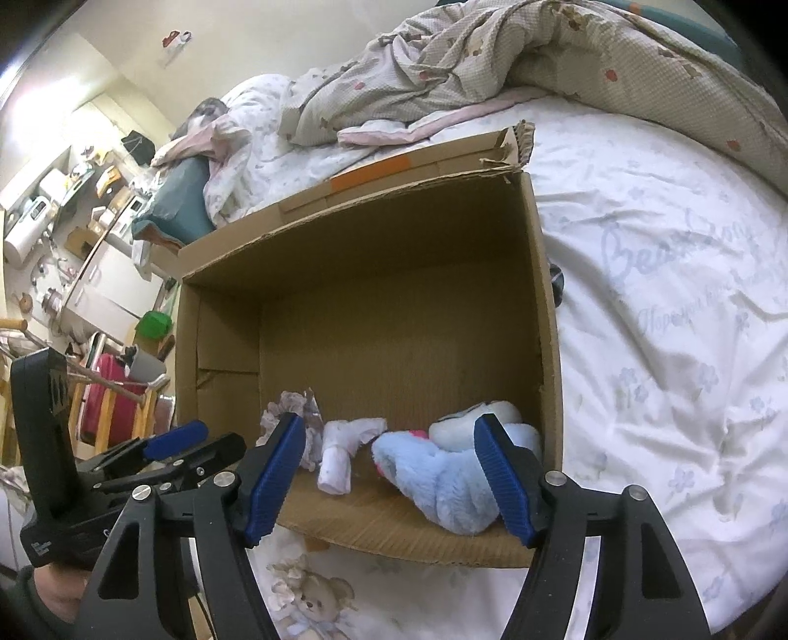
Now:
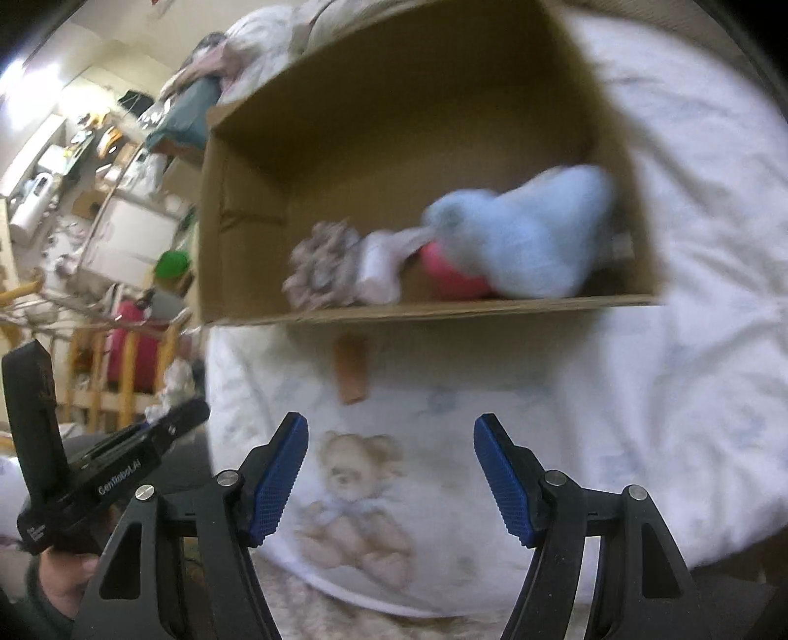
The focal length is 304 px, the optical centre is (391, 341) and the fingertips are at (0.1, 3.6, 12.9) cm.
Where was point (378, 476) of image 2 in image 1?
[337, 607]
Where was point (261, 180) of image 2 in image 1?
[233, 332]
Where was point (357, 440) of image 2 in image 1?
[321, 580]
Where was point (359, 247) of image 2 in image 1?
[321, 427]
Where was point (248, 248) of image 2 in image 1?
[222, 406]
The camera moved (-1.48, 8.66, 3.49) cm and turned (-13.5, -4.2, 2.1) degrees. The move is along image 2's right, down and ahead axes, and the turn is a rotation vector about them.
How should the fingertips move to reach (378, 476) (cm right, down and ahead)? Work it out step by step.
Match in image 1: (337, 607)
Lens distortion: too large to triangulate
Estimated depth ≈ 20.0 cm
Right of the camera ≈ -0.9 cm
Down from the camera ≈ 9.6 cm
From the fingertips = (right, down, depth) - fingertips = (-0.9, 9.6, 20.0) - (0.1, 3.6, 12.9) = (-1.0, 6.0, 7.1) cm
Between the fingers? no
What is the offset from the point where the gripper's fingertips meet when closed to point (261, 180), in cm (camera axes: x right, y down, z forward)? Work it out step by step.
Match in image 1: (233, 332)
Lens distortion: too large to triangulate
Estimated depth ≈ 24.6 cm
Right of the camera ≈ -12.7 cm
Down from the camera ≈ -15.7 cm
From the fingertips = (right, down, depth) - fingertips = (-12.7, -15.7, 24.6) - (0.1, 3.6, 12.9) = (-12.8, -19.3, 11.7) cm
Between the fingers? no
